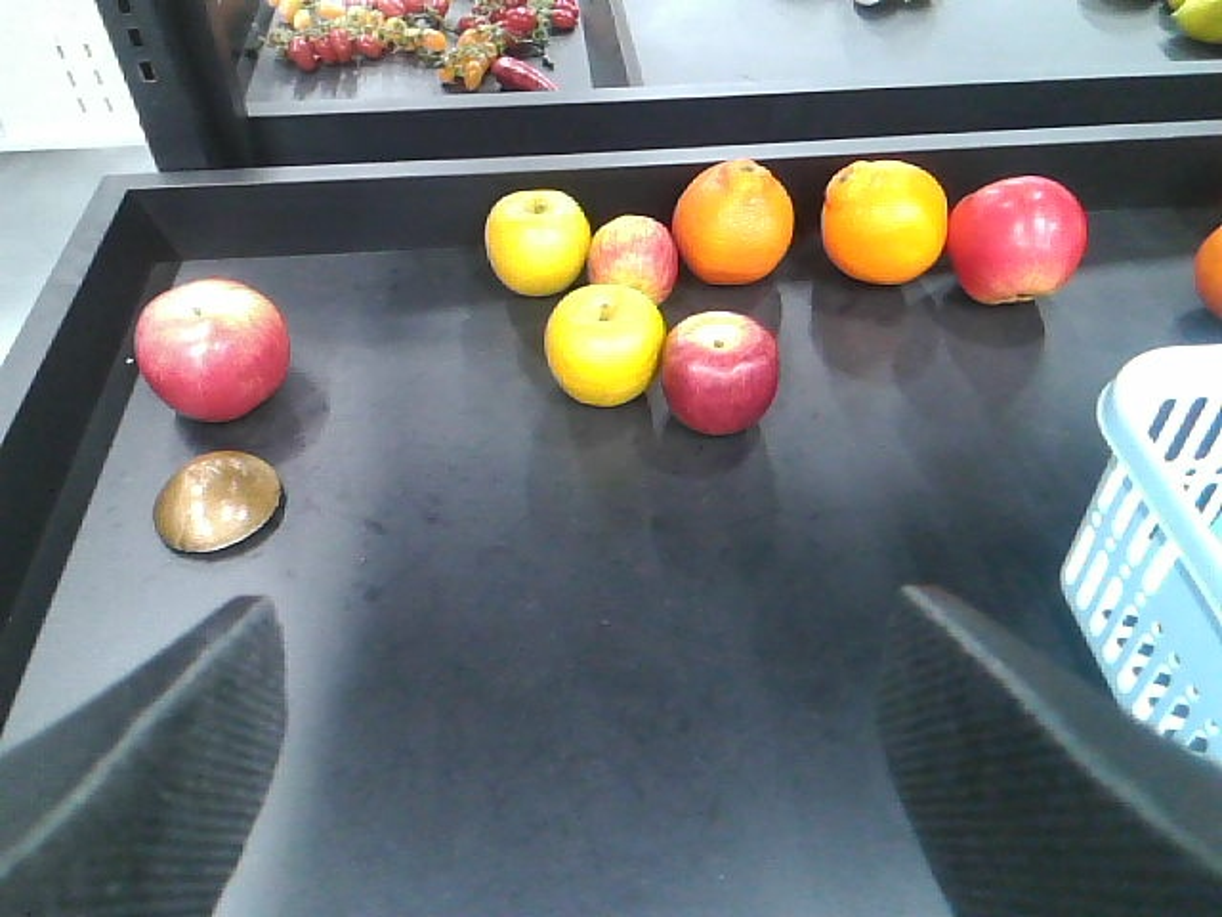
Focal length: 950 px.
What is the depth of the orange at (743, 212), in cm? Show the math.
Physical size ≈ 9.0 cm
Opposite edges: (689, 267), (777, 180)
Size in the image = √((777 - 689)² + (267 - 180)²) = 124 px
Distance from the camera = focal length × physical size / size in the image = 950 × 9.0 / 124 = 69.0 cm
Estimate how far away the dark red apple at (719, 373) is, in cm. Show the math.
Physical size ≈ 8.0 cm
Opposite edges: (719, 312), (719, 434)
Size in the image = 434 - 312 = 122 px
Distance from the camera = focal length × physical size / size in the image = 950 × 8.0 / 122 = 62.3 cm
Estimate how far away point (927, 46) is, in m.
1.026
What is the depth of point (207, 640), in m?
0.102
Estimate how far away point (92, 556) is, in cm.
55.7
